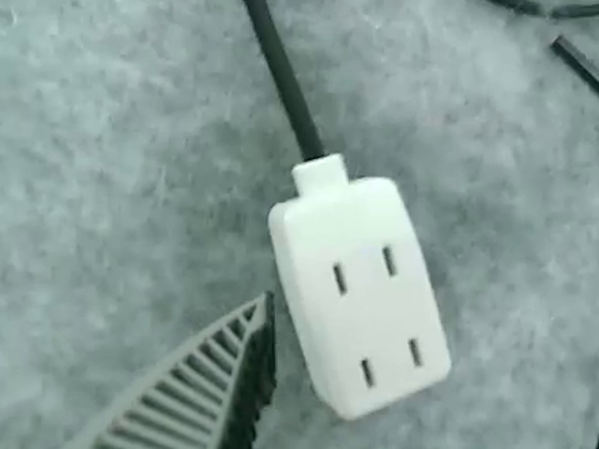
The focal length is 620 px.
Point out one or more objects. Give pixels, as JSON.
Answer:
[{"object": "white outlet block", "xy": [358, 297]}]

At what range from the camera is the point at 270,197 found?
0.503 ft

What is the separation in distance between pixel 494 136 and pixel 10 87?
0.12m

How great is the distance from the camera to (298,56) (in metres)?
0.15

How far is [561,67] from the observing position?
0.18m

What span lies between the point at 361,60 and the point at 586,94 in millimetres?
73

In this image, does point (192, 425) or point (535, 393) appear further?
point (535, 393)

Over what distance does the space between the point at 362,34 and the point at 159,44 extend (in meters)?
0.05

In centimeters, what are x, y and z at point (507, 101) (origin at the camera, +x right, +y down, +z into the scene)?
(5.9, -3.5, 17.3)

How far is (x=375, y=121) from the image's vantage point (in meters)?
0.16

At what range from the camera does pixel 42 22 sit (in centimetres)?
13.6

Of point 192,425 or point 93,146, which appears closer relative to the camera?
point 192,425

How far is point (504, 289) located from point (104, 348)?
10.9 cm

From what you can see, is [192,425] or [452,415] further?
[452,415]

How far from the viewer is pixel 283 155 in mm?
153

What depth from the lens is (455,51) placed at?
0.17 meters

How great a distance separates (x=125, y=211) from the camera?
143mm

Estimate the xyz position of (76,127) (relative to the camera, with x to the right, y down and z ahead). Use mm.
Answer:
(-49, -22, 140)
